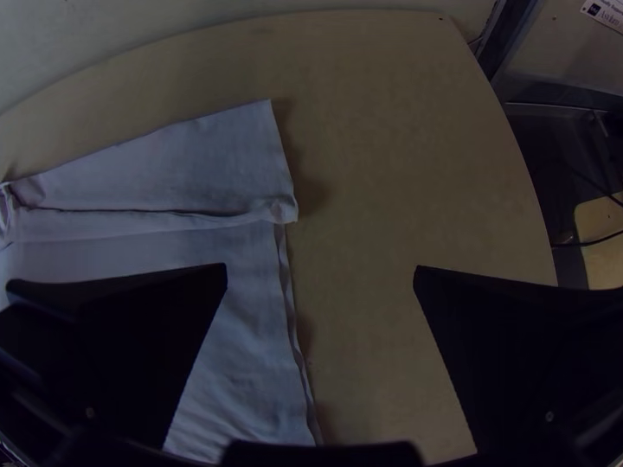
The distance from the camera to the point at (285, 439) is 9.2 inches.
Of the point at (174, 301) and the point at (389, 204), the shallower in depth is the point at (174, 301).
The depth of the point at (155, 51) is 14.0 inches.
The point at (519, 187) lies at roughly 11.2 inches from the camera.
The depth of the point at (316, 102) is 12.5 inches.
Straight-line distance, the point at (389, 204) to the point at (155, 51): 16.4 inches.
